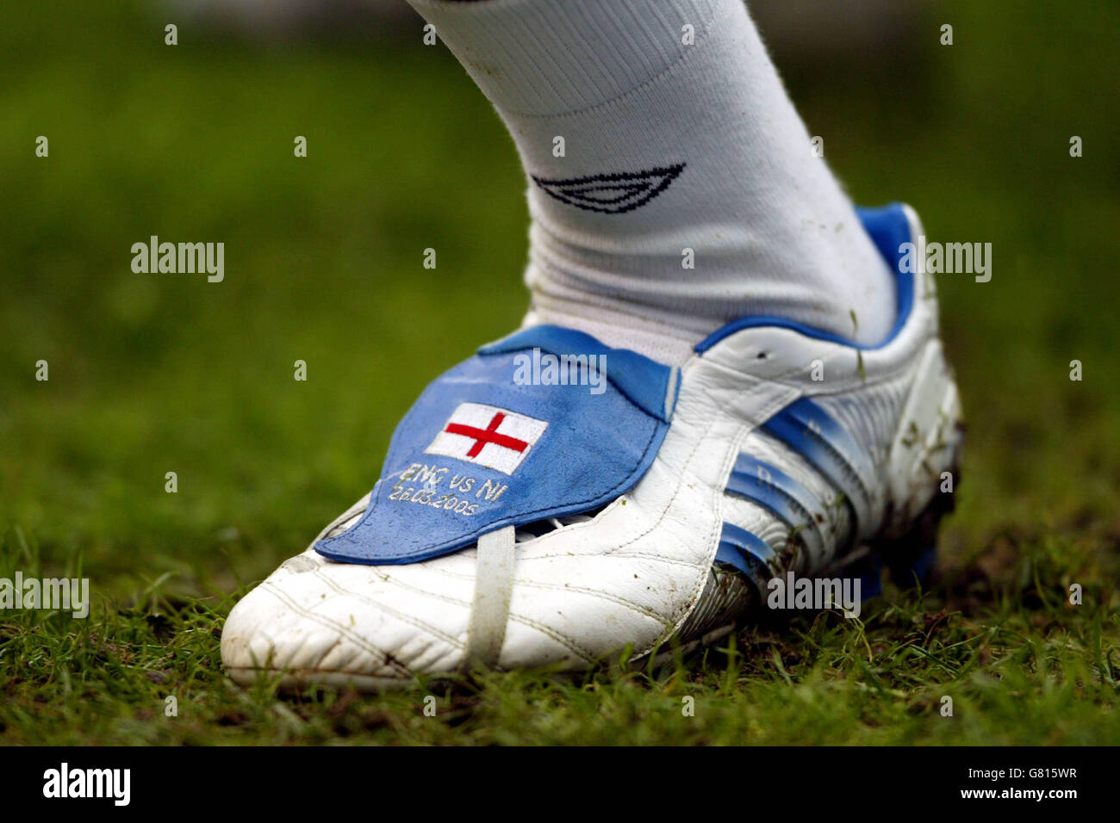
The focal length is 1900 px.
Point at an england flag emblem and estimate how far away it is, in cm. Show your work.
Location: (488, 436)
Edge pixels: (436, 436), (540, 436)
Size in pixels = 540 - 436 = 104 px
Actual size ≈ 3.5 cm
Distance from the camera = focal length × actual size / size in pixels = 1900 × 3.5 / 104 = 63.9 cm
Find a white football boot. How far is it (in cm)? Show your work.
Location: (619, 496)
Edge pixels: (222, 636), (955, 390)
Size in pixels = √((955 - 222)² + (636 - 390)²) = 773 px
Actual size ≈ 26.2 cm
Distance from the camera = focal length × actual size / size in pixels = 1900 × 26.2 / 773 = 64.4 cm
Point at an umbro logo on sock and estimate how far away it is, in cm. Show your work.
Location: (612, 189)
Edge pixels: (533, 182), (675, 178)
Size in pixels = √((675 - 533)² + (182 - 178)²) = 142 px
Actual size ≈ 4.9 cm
Distance from the camera = focal length × actual size / size in pixels = 1900 × 4.9 / 142 = 65.6 cm
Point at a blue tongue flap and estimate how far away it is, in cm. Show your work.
Location: (513, 443)
Edge pixels: (314, 547), (668, 366)
Size in pixels = √((668 - 314)² + (547 - 366)²) = 398 px
Actual size ≈ 13.4 cm
Distance from the camera = focal length × actual size / size in pixels = 1900 × 13.4 / 398 = 64.0 cm
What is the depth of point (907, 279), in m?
0.738
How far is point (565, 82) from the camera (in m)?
0.628
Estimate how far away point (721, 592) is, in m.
0.642
